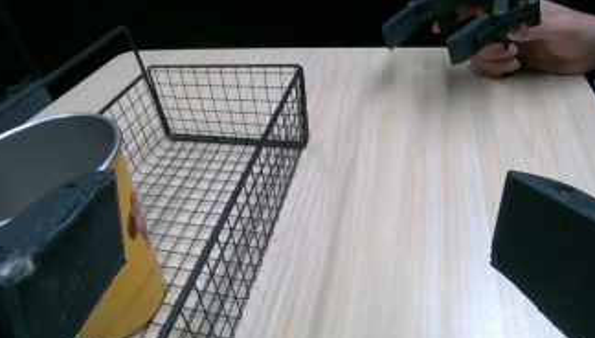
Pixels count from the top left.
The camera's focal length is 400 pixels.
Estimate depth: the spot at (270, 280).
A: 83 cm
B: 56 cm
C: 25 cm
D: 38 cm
C

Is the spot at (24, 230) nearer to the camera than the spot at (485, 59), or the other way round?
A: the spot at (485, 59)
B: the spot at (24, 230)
B

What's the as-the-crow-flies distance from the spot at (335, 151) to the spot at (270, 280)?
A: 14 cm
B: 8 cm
A

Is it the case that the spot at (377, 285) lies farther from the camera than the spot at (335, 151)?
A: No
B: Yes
A

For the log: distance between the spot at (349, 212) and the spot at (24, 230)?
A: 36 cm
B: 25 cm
B

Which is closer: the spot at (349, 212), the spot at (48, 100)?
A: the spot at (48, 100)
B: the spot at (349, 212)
B

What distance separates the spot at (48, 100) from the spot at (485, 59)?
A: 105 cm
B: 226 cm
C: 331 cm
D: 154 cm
B

